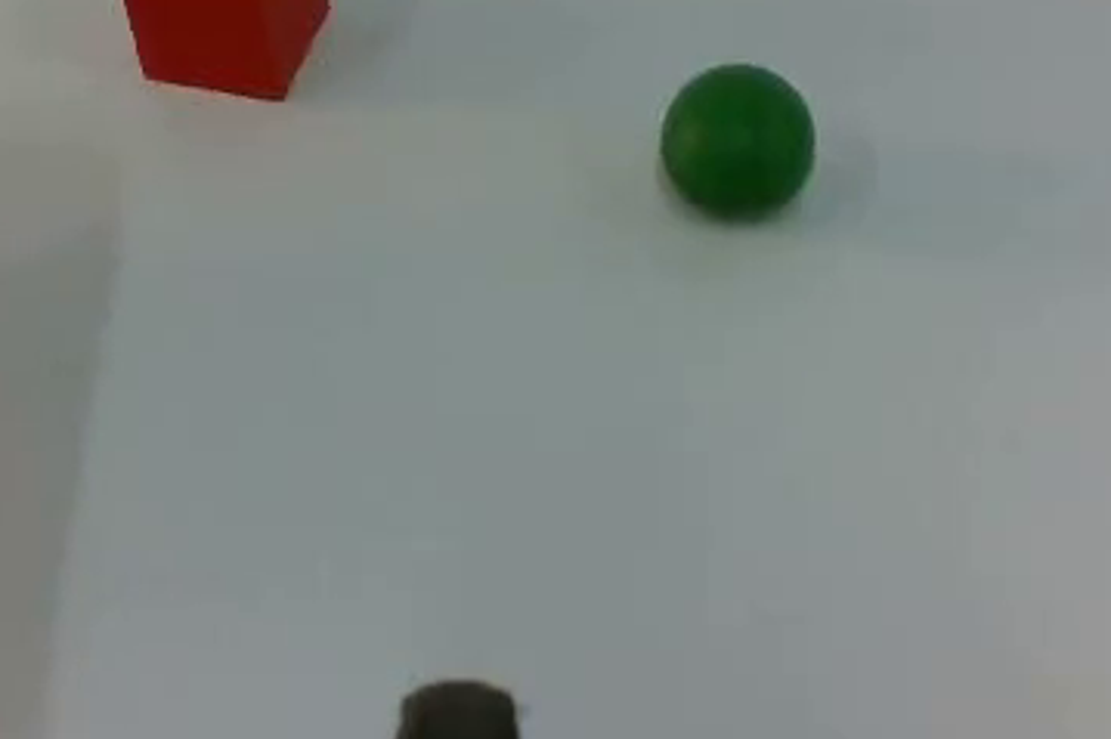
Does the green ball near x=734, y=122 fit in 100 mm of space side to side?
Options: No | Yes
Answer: Yes
